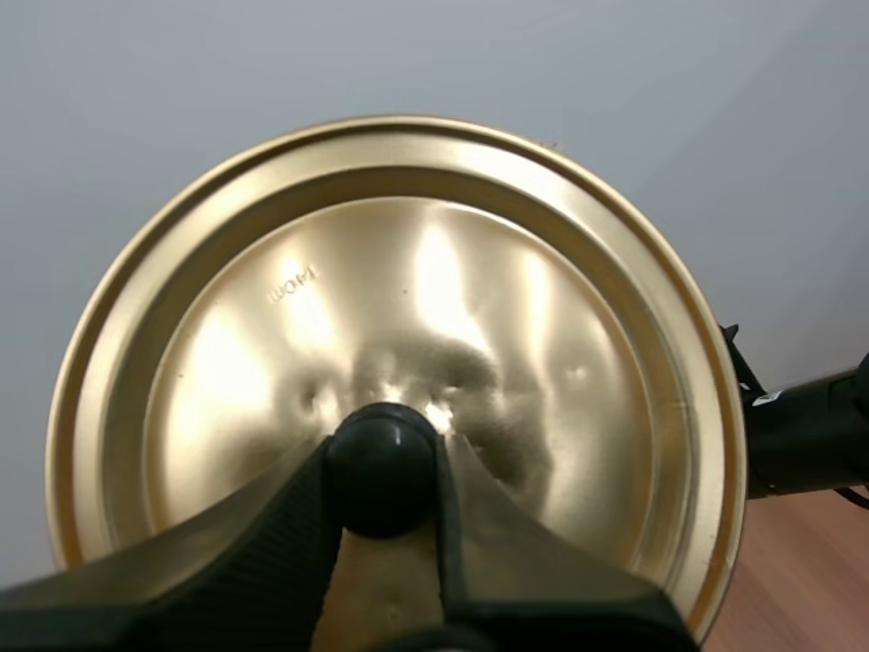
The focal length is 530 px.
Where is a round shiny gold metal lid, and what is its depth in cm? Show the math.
Position in the image: (436, 265)
Edges: (80, 322), (737, 397)
Size in pixels = √((737 - 80)² + (397 - 322)²) = 661 px
Actual size ≈ 16.6 cm
Distance from the camera = focal length · actual size / size in pixels = 530 · 16.6 / 661 = 13.3 cm
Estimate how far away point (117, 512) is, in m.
0.133
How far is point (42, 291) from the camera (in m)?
0.361
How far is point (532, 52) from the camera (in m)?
0.368
